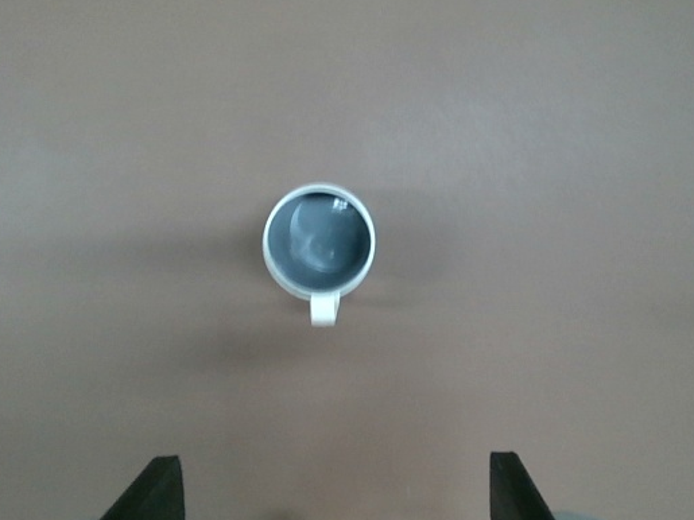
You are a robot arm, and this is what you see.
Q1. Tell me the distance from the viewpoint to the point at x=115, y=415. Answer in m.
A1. 0.519 m

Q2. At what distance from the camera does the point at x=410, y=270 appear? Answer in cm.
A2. 48.3 cm

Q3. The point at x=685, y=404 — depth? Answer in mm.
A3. 484 mm

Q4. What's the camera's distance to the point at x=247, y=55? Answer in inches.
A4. 18.3 in

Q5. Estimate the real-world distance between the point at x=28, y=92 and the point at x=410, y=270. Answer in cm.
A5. 37.9 cm

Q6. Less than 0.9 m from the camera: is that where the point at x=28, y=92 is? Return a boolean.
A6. True

